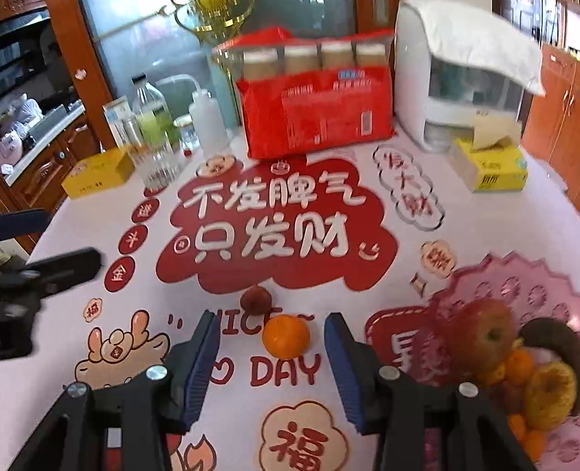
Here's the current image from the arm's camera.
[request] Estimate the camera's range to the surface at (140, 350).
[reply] 26.6 centimetres.
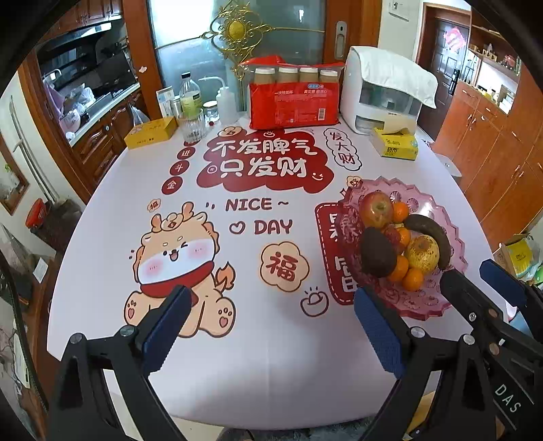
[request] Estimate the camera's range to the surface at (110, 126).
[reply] 113.7 centimetres.
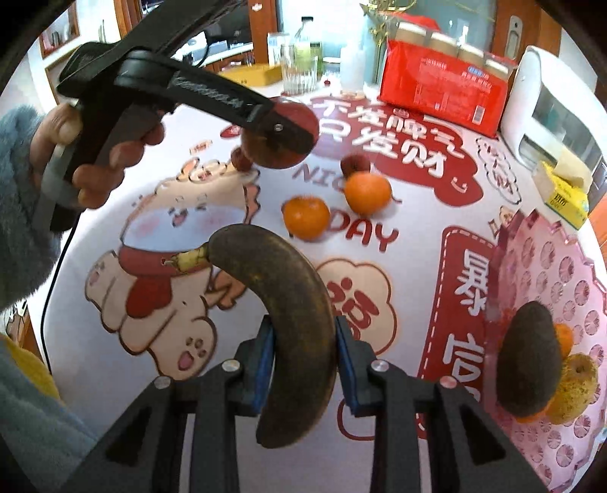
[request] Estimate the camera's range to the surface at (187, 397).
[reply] 6.1 centimetres.
